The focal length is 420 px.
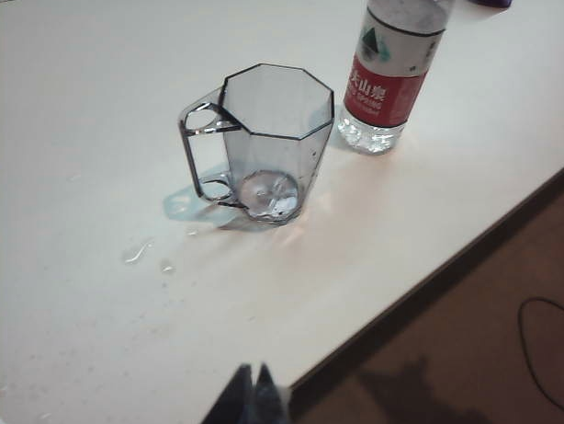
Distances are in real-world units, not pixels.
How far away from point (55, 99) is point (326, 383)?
57.5 centimetres

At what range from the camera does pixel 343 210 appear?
363 millimetres

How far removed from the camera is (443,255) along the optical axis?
0.343m

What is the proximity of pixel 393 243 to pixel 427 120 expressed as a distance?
0.172 metres

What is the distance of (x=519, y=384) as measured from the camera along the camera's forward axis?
0.830 meters

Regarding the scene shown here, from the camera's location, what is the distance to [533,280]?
3.185 feet

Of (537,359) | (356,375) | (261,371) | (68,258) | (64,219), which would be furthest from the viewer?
(537,359)

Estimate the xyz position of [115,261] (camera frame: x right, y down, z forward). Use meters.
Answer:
(-0.124, 0.037, 0.314)

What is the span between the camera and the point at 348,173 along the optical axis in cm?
39.0

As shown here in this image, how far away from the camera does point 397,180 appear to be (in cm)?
39.0

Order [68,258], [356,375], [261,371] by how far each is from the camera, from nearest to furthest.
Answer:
1. [261,371]
2. [68,258]
3. [356,375]

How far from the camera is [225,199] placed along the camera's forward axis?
0.341 meters

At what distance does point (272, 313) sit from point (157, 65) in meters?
0.312

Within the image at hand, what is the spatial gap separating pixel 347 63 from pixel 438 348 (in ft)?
2.036

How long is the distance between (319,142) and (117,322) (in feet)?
0.601

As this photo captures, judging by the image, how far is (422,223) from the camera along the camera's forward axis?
0.361 meters

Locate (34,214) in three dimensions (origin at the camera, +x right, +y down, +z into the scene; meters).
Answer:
(-0.193, 0.002, 0.333)

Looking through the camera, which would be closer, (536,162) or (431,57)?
(431,57)

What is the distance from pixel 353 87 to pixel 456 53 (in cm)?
25.3

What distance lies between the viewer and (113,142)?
1.275ft

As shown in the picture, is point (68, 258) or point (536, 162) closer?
point (68, 258)

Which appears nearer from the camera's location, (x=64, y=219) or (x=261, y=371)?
(x=261, y=371)

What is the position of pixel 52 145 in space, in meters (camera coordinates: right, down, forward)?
(-0.203, -0.059, 0.379)
